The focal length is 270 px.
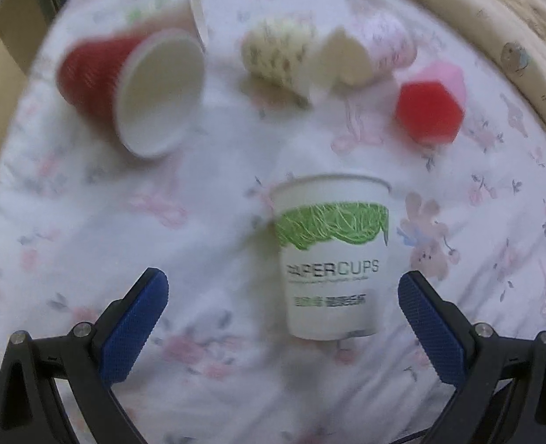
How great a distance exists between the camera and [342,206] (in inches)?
4.92

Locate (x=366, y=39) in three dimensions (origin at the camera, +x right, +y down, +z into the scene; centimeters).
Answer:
(7.7, -14.8, 17.5)

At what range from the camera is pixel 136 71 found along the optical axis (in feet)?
0.389

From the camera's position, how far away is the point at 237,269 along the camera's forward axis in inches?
6.66

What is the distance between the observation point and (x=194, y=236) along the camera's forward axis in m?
0.170

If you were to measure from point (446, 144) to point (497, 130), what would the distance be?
0.102 meters

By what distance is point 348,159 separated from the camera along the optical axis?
0.661 feet

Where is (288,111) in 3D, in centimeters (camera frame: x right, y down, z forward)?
(1.2, -9.0, 20.9)

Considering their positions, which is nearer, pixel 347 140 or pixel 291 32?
pixel 291 32

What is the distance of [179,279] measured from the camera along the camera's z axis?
160 millimetres

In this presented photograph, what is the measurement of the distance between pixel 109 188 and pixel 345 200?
162mm

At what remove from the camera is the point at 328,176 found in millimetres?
127

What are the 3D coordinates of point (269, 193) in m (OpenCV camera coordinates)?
(-0.003, -0.020, 0.188)

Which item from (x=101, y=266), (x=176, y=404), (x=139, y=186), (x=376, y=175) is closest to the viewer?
(x=176, y=404)

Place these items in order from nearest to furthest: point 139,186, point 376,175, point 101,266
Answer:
1. point 101,266
2. point 139,186
3. point 376,175

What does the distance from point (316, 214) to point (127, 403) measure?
166 mm

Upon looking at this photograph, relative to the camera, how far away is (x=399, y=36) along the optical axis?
0.182 m

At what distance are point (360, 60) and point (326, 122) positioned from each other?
0.205ft

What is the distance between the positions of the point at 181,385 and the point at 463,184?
0.907 feet

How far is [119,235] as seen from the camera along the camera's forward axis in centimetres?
16.2

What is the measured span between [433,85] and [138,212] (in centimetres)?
24.3

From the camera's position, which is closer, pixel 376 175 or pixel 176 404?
pixel 176 404

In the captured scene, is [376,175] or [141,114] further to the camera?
[376,175]
